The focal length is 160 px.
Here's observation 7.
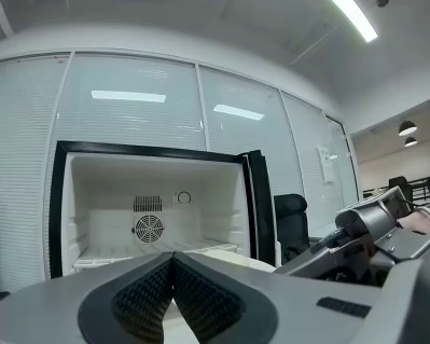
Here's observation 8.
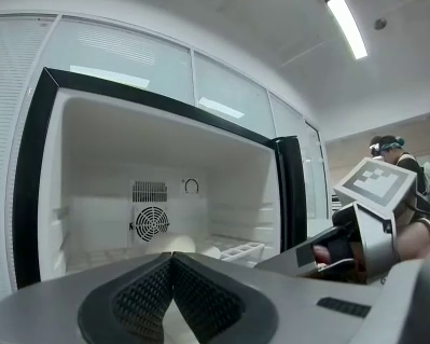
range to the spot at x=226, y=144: 0.27 meters.
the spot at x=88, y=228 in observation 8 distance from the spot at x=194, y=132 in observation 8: 0.26 meters.
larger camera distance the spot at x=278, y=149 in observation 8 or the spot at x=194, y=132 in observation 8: The spot at x=278, y=149 in observation 8.
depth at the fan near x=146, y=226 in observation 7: 0.41 meters.
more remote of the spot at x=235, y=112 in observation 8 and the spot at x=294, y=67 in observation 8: The spot at x=294, y=67 in observation 8.
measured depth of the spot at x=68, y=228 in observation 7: 0.17 meters.
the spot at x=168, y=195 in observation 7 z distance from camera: 0.47 meters.
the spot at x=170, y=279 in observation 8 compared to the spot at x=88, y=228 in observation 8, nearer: The spot at x=170, y=279 in observation 8.
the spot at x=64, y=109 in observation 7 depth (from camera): 0.69 meters.
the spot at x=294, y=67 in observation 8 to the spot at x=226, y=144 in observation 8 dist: 3.50 meters.
